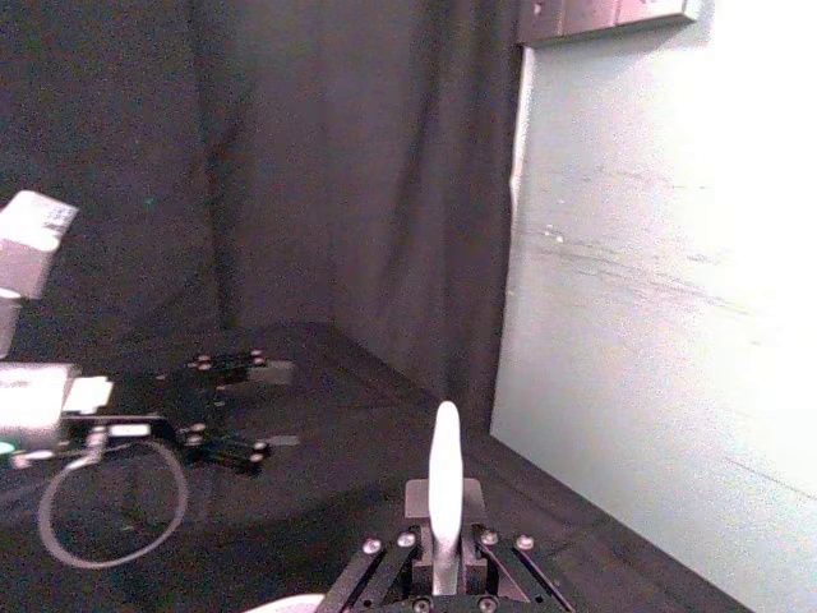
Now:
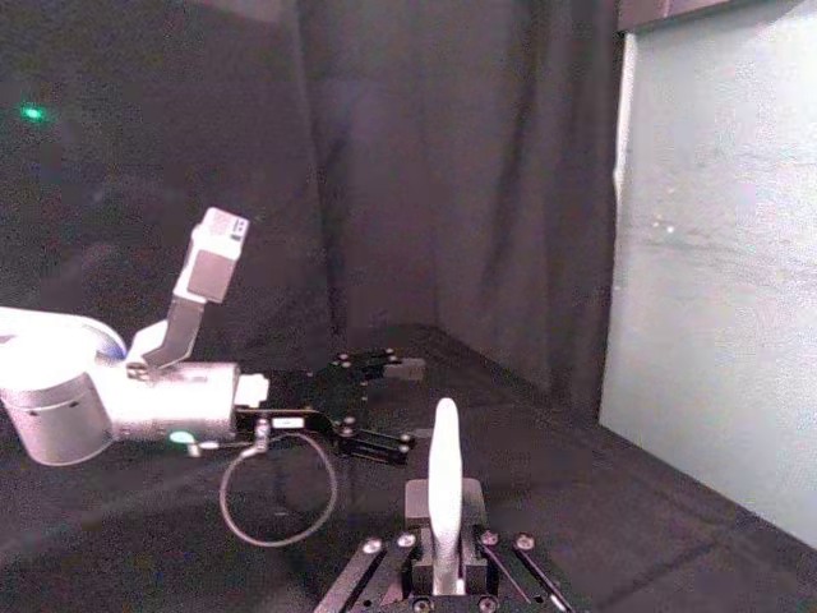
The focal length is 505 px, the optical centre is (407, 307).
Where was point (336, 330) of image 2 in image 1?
[224, 326]
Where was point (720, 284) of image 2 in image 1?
[601, 293]
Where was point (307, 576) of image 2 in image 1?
[147, 596]
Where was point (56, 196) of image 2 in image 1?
out of view
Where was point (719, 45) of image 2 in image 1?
[606, 67]
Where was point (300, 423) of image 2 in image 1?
[144, 430]
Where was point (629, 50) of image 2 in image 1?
[528, 63]
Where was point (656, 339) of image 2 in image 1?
[545, 343]
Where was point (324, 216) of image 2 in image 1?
[214, 205]
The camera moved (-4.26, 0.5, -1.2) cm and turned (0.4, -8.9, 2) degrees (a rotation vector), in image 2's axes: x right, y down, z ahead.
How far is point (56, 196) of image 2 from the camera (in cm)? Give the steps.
In image 1: out of view, so can't triangulate
Depth ~ 66.6 cm
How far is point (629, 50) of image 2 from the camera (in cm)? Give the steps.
In image 1: (528, 63)
Lens distortion: small
With the camera's turn undone = (528, 63) rotated by (-0.4, 8.9, -2) degrees = (605, 50)
Shift in x = 605 - 629 = -24 px
Pixels from centre = 605 - 407 = 198 px
Depth = (focal length * move right - pixels from centre * move ahead) / shift = (505 * (-4.26) - 198 * (-1.2)) / (-24) = (-2151.3 - (-237.6)) / (-24) = -1913.7 / (-24) = 79.7 cm
